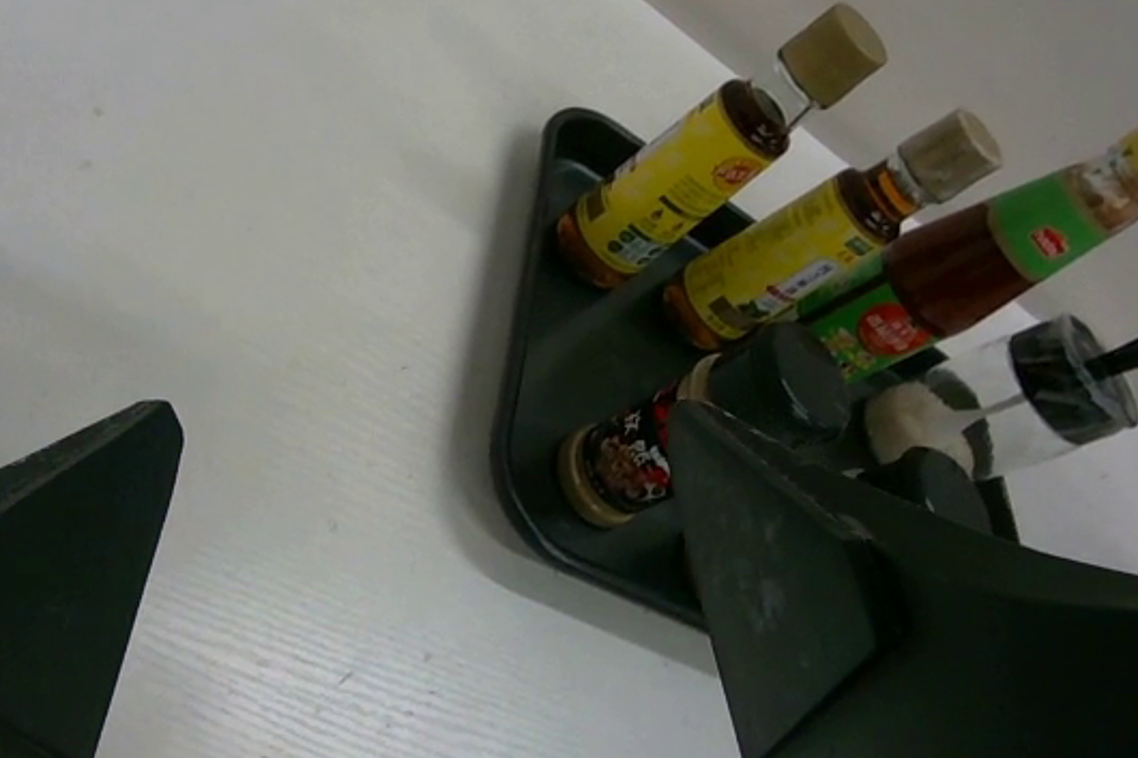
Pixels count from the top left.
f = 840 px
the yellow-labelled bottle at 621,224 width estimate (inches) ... 1.4
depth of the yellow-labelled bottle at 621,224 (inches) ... 14.3
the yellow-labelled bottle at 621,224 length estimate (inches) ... 6.0
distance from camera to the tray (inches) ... 14.7
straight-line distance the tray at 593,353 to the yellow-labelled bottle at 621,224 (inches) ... 2.3
